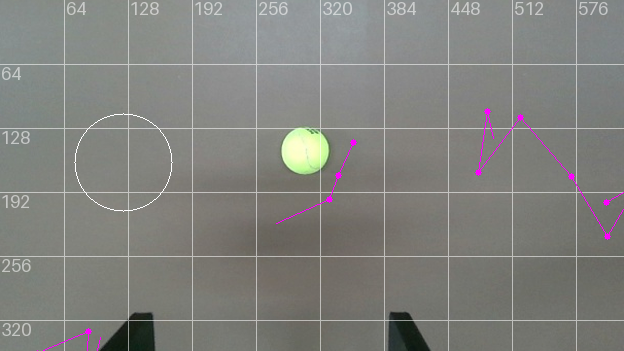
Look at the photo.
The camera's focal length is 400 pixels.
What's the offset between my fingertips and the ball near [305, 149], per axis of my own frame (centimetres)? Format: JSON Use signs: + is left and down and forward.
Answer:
{"left_cm": -2.0, "down_cm": -5.4, "forward_cm": 37.4}
